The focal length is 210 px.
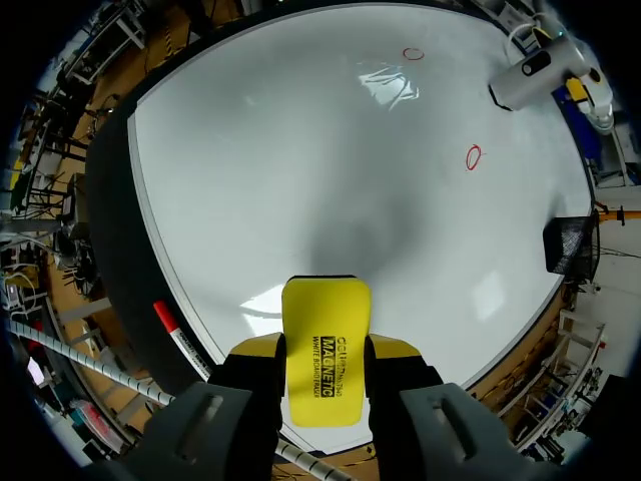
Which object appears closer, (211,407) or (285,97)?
(211,407)

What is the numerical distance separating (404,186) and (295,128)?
4.44 inches

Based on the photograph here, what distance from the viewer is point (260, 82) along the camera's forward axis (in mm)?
169

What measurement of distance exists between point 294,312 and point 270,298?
3.43 inches

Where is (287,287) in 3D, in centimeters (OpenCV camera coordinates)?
(-1.8, 2.0, 10.1)

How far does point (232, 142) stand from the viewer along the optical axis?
0.171 m

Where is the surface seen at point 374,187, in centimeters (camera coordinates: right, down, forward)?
(4.2, -5.0, 17.7)

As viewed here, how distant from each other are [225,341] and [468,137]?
0.342m

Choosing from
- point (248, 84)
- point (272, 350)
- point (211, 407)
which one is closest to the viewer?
point (211, 407)

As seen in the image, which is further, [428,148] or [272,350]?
[428,148]

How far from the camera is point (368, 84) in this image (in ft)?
0.564

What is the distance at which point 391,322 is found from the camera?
183 mm

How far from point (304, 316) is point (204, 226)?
5.40 inches

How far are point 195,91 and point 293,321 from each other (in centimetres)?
27.1

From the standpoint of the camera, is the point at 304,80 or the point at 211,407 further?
the point at 304,80

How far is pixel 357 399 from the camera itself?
0.098m

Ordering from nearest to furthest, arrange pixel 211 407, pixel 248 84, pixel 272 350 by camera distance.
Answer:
pixel 211 407
pixel 272 350
pixel 248 84

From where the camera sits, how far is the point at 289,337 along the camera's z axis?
0.326ft

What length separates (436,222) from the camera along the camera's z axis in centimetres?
18.0

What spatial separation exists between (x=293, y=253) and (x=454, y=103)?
252mm

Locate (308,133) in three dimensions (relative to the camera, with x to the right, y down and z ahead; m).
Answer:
(-0.015, -0.101, 0.173)

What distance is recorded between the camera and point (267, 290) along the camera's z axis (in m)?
0.178

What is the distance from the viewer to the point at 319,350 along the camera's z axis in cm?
9.9
